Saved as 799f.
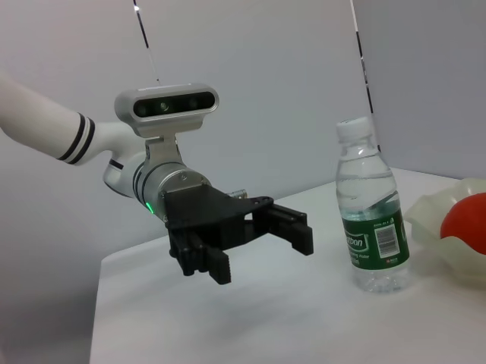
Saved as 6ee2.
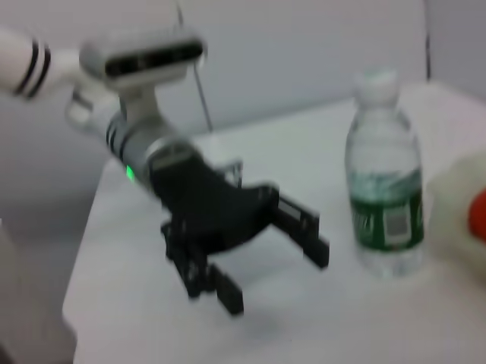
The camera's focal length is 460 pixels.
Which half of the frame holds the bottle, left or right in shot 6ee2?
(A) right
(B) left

A

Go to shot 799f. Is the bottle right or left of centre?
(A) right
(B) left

A

